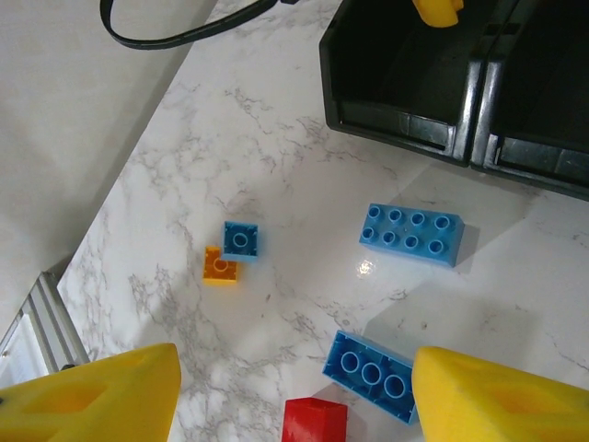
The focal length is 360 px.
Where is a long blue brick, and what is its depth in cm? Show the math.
Pixel: (428, 235)
Endpoints: (364, 221), (459, 242)
Span in pixels = sqrt((459 - 364)^2 + (242 - 221)^2) = 97 px
Real span ≈ 6.5 cm
Depth = focal length * real span / span in pixels = 360 * 6.5 / 97 = 24.1 cm
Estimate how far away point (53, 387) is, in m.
0.069
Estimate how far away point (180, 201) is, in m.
0.437
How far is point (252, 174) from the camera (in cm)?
37.9
